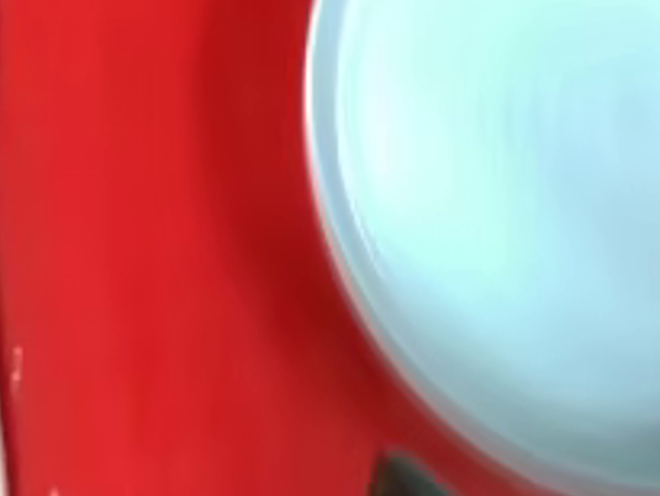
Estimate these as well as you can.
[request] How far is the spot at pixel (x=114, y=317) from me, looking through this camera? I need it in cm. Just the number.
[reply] 24.0
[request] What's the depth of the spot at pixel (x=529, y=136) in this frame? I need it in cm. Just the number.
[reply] 26.6
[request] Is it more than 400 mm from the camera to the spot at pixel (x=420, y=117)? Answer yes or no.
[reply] no
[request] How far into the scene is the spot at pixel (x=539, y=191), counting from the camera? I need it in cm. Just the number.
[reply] 26.7
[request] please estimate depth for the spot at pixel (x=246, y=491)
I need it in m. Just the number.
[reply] 0.251
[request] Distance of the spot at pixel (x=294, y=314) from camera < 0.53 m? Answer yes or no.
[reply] yes
